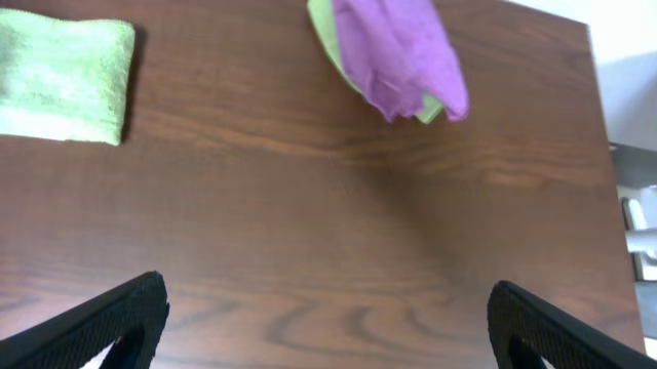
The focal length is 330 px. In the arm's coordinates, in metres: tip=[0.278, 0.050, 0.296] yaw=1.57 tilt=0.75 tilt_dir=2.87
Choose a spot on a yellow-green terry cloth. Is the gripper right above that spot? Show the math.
Yellow-green terry cloth: pixel (65, 56)
Where the gripper would land: (260, 287)
Gap right in the image: about -0.219 m
Gap up in the image: about 0.229 m
Image right, in the arm's axes = (cos(yaw), sin(yaw)) = (cos(1.57), sin(1.57)) = (0.001, 1.000)
Image up, in the arm's axes = (-sin(yaw), cos(yaw)) = (-1.000, 0.001)
Move = gap right * image right + gap up * image up = -0.219 * (0.001, 1.000) + 0.229 * (-1.000, 0.001) = (-0.229, -0.219) m
Goal = tip + move = (0.278, 0.050) + (-0.229, -0.219) = (0.049, -0.169) m
Length of the move = sqrt((-0.229)^2 + (-0.219)^2) = 0.317 m
Lined up (within 0.02 m)? 0.317 >= 0.02, so no
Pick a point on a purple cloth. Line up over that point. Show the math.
Purple cloth: pixel (397, 55)
Where the gripper would land: (260, 287)
Gap right in the image: about 0.138 m
Gap up in the image: about 0.265 m
Image right, in the arm's axes = (cos(yaw), sin(yaw)) = (cos(1.57), sin(1.57)) = (0.001, 1.000)
Image up, in the arm's axes = (-sin(yaw), cos(yaw)) = (-1.000, 0.001)
Move = gap right * image right + gap up * image up = 0.138 * (0.001, 1.000) + 0.265 * (-1.000, 0.001) = (-0.265, 0.138) m
Goal = tip + move = (0.278, 0.050) + (-0.265, 0.138) = (0.013, 0.188) m
Length of the move = sqrt((-0.265)^2 + 0.138^2) = 0.299 m
Lined up before moving (within 0.02 m)? 0.299 >= 0.02, so no
